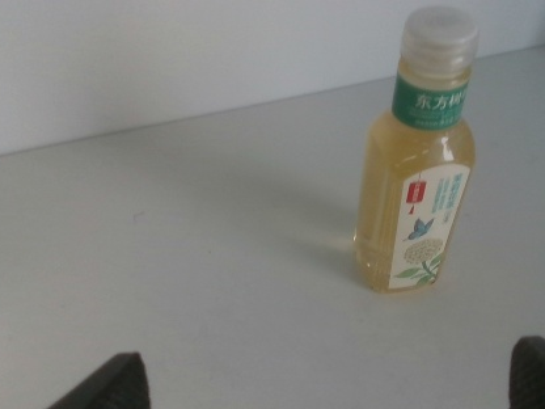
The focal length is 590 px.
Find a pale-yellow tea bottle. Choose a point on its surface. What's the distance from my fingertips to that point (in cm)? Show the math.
Where the fingertips would meet: pixel (335, 390), depth ≈ 11.9 cm
Pale-yellow tea bottle: pixel (422, 151), depth ≈ 33.6 cm
Ahead = object depth − fingertip depth = 33.6 − 11.9 = 21.7 cm
Right of the fingertips ≈ 5.6 cm
Down from the fingertips ≈ -7.9 cm
Distance = √(ahead² + right² + down²) = √(21.7² + 5.6² + (-7.9)²) = 23.8 cm
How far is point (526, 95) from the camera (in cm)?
62.9
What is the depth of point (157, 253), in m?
0.47
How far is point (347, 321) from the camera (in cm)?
42.7
